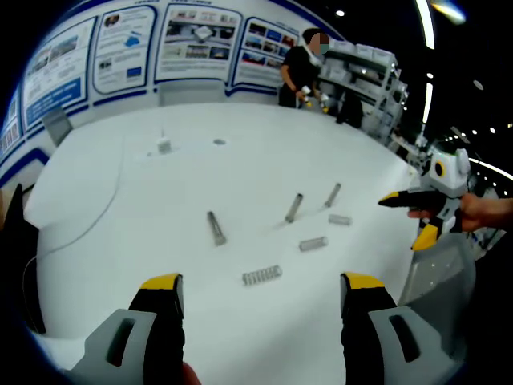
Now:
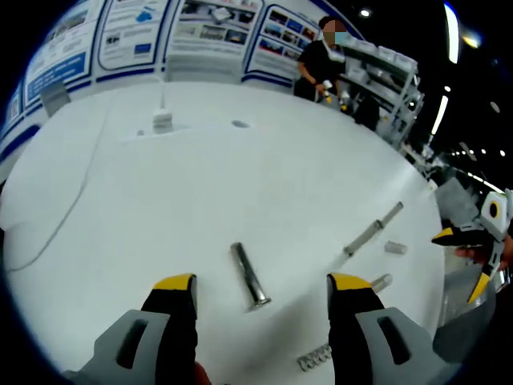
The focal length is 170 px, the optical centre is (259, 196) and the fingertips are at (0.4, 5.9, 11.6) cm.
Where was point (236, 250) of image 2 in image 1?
[210, 221]
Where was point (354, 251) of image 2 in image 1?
[295, 219]
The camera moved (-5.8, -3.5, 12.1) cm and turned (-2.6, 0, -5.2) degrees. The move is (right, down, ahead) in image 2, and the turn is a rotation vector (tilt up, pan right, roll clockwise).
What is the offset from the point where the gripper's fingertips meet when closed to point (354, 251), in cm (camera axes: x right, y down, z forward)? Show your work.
In image 1: (295, 219)
Lens distortion: too large to triangulate
Depth by eye ~ 17.5 cm
Right of the camera ~ 11.5 cm
Down from the camera ~ 6.7 cm
From the fingertips = (right, down, depth) - fingertips = (11.5, 6.7, 17.5) - (0.4, 5.9, 11.6) = (11.1, 0.8, 5.9) cm
Would the fingertips close on that exact spot? no
